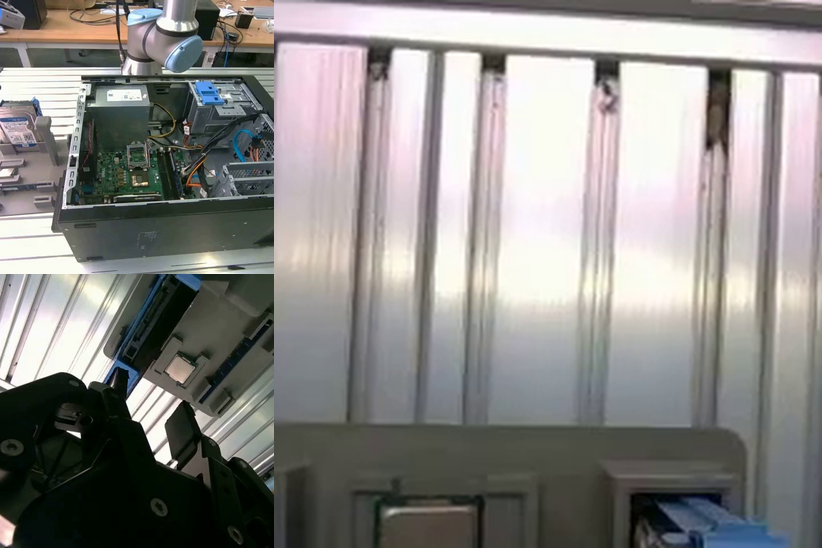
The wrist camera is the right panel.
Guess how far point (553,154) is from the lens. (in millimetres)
approximately 358 mm
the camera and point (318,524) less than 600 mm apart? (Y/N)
Y
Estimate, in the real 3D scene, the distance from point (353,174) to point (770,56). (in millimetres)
approximately 153 mm
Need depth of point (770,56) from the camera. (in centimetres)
approximately 36.0 cm
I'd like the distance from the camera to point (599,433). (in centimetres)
approximately 33.4 cm
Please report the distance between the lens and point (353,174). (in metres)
approximately 0.357 m
